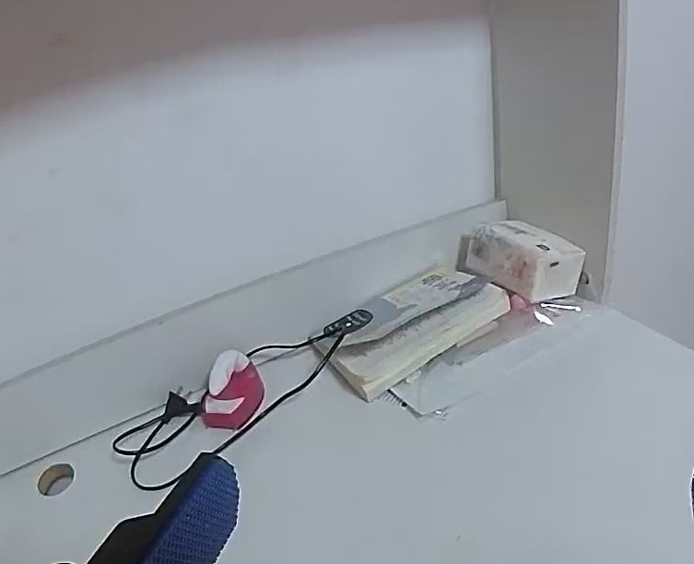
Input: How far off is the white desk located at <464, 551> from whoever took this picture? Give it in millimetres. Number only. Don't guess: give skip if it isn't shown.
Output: 408
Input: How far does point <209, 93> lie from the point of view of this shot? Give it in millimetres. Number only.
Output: 554
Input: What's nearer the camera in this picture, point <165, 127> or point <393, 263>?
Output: point <165, 127>
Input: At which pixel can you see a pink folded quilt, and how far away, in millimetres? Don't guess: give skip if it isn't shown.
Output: skip
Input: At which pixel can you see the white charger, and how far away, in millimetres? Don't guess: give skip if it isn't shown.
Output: skip
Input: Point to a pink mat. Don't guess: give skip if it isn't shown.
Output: skip
